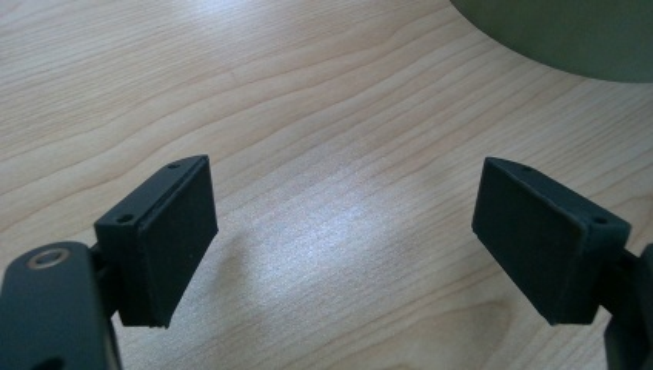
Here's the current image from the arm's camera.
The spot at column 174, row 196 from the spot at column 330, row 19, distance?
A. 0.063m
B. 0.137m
B.
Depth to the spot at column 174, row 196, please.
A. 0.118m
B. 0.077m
B.
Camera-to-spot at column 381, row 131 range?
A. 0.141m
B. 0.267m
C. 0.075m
A.
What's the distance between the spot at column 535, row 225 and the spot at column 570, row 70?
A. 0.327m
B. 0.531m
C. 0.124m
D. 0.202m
C.
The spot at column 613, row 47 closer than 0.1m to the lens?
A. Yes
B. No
B.
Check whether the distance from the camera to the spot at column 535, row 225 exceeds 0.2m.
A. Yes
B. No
B.
